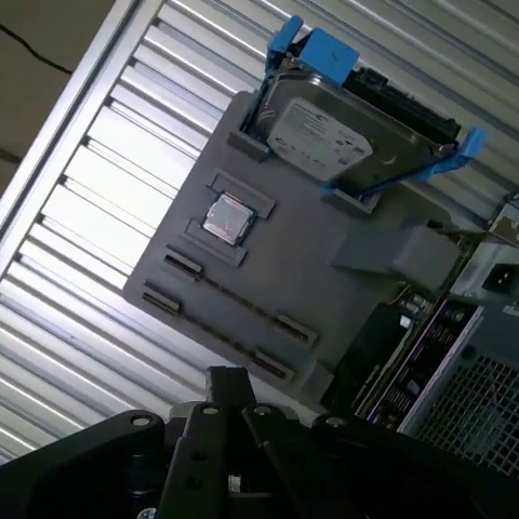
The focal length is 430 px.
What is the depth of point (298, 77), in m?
0.23
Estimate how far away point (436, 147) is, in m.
0.22
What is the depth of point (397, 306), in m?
0.31
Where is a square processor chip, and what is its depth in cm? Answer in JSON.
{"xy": [228, 218], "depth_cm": 35.4}
